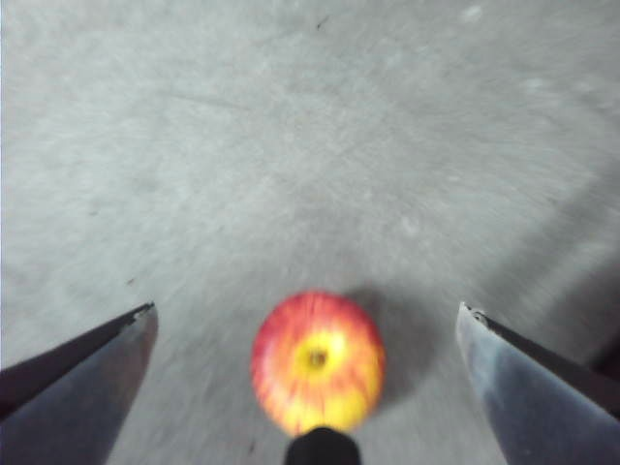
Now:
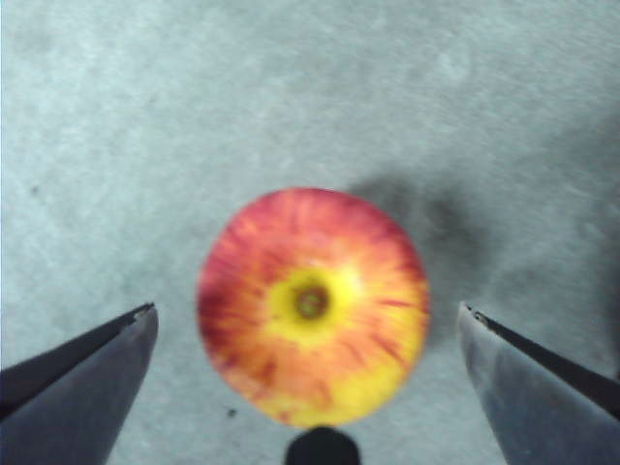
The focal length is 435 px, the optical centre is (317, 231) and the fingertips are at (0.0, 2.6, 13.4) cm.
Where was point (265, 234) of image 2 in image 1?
[296, 316]
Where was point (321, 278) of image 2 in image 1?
[324, 342]
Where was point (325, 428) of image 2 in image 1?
[325, 428]
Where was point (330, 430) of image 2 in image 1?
[329, 430]
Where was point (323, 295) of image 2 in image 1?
[324, 355]
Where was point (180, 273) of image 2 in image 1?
[227, 343]
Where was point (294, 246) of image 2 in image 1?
[310, 323]
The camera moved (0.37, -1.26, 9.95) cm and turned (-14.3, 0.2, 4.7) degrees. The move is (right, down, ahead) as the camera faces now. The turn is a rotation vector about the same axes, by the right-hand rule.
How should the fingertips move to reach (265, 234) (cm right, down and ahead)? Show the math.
In image 1: (296, 316)
Lens distortion: small
With the camera's turn undone = (296, 316) rotated by (14.3, -0.2, -4.7) degrees = (297, 208)
Disparity in x = 297 - 265 = 32 px
Pixels from centre = 297 - 317 = -20 px
Depth = (focal length × move right - pixels from centre × move ahead) / disparity = (435 × 0.37 - (-20) × 9.95) / 32 = (160.95 - (-199)) / 32 = 359.95 / 32 = 11.2 cm
Right of the camera = (x - centre x) × depth / focal length = (265 - 317) × 11.2 / 435 = -1.3 cm
Down from the camera = (y - centre y) × depth / focal length = (234 - 231) × 11.2 / 435 = 0.1 cm
Offset = (right, down, depth) - fingertips = (-1.3, 0.1, 11.2) - (0.0, 2.6, 13.4) = (-1.3, -2.5, -2.2) cm
Between the fingers? no
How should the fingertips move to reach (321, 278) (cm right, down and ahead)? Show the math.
In image 1: (324, 342)
Lens distortion: small
With the camera's turn undone = (324, 342) rotated by (14.3, -0.2, -4.7) degrees = (327, 230)
Disparity in y = 230 - 278 = -48 px
Pixels from centre = 230 - 231 = -1 px
Depth = (focal length × move down - pixels from centre × move ahead) / disparity = (435 × (-1.26) - (-1) × 9.95) / (-48) = (-548.1 - (-9.95)) / (-48) = -538.15 / (-48) = 11.2 cm
Right of the camera = (x - centre x) × depth / focal length = (321 - 317) × 11.2 / 435 = 0.1 cm
Down from the camera = (y - centre y) × depth / focal length = (278 - 231) × 11.2 / 435 = 1.2 cm
Offset = (right, down, depth) - fingertips = (0.1, 1.2, 11.2) - (0.0, 2.6, 13.4) = (0.1, -1.4, -2.2) cm
Between the fingers? no
